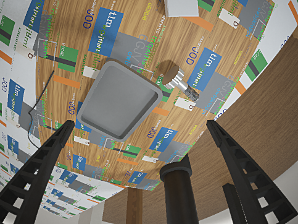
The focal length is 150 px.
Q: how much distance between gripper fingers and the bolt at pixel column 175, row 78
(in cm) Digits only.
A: 11.9
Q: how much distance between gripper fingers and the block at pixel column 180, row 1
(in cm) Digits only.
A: 16.4
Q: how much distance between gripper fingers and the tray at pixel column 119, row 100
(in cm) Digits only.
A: 16.4
